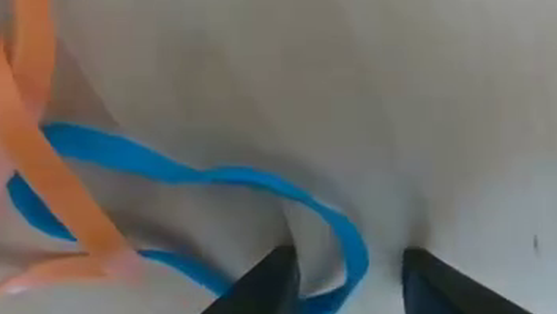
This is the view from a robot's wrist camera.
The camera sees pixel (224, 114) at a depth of 3.5 in.
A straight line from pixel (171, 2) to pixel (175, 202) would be 1.5 in long.
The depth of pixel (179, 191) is 3.9 in.
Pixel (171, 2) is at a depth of 3.2 in.
